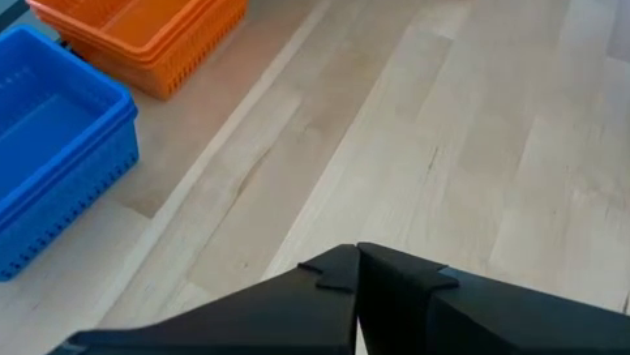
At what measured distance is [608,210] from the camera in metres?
0.343

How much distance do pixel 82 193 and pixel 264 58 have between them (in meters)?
0.207

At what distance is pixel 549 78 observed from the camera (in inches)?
16.65

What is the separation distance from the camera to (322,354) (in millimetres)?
35

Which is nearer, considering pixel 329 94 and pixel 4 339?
pixel 4 339

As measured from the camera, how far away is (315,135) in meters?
0.368

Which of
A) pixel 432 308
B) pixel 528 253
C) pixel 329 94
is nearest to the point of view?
pixel 432 308

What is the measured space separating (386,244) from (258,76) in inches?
7.89

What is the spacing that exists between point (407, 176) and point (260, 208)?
4.87 inches

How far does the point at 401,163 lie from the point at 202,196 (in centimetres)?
16.4

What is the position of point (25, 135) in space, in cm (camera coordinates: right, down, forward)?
(-24.0, -3.5, 34.9)

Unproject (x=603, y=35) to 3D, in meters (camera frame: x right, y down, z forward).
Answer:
(0.315, -0.155, 0.463)

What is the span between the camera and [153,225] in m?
0.313

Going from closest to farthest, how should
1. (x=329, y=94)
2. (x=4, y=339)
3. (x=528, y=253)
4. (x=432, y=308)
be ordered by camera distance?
(x=432, y=308), (x=4, y=339), (x=528, y=253), (x=329, y=94)

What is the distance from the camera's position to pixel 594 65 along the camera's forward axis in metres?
0.437

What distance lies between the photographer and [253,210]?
0.324 m

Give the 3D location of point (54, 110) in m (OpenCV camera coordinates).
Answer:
(-0.224, -0.058, 0.363)

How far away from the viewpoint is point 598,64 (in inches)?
17.26

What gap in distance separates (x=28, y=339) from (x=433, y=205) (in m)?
0.299

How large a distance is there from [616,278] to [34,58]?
484mm

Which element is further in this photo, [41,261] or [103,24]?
[103,24]

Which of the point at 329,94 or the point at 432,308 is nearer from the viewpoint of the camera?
the point at 432,308

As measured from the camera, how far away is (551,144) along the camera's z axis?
0.378 meters
